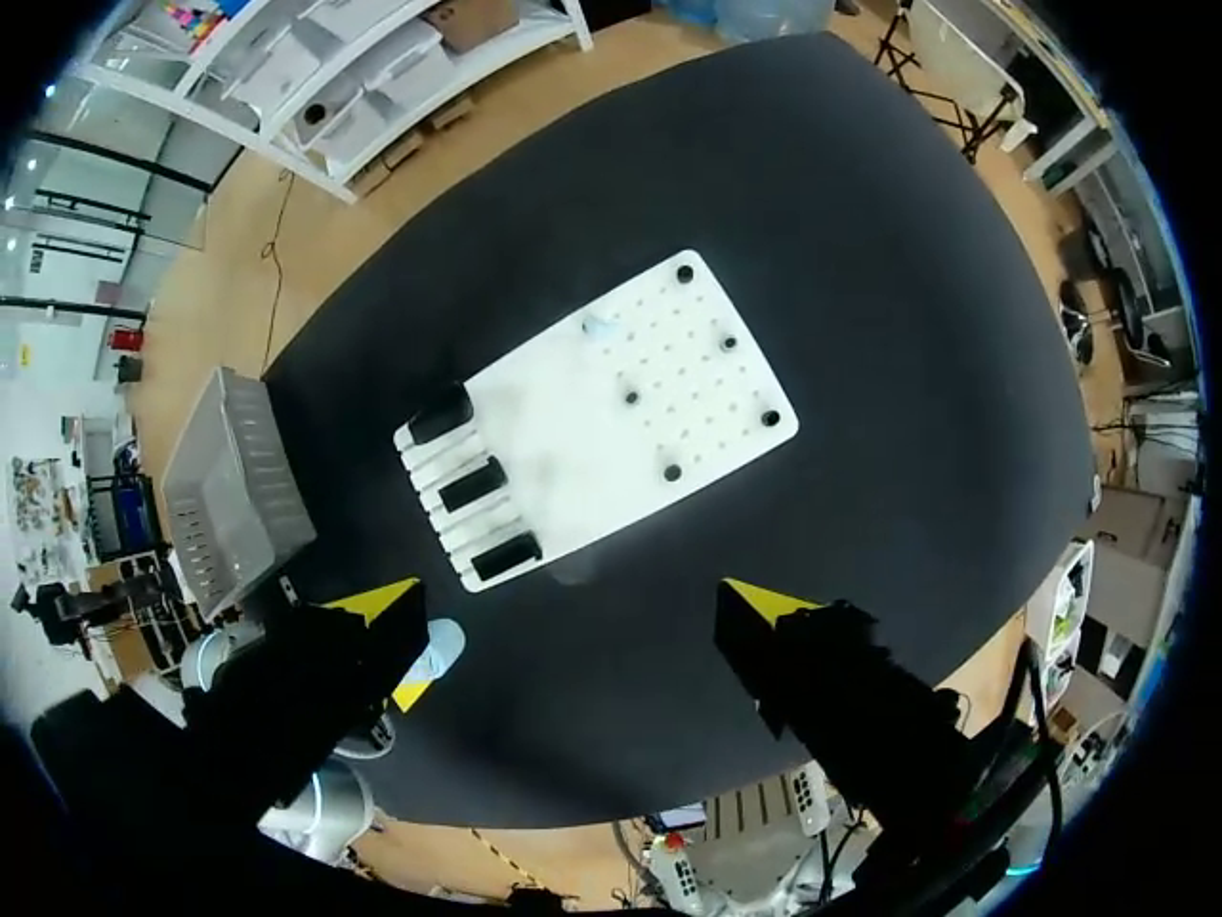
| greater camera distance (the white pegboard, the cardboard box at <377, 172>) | The cardboard box |
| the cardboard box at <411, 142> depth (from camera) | 113.0 centimetres |
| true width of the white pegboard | 15.9 centimetres |
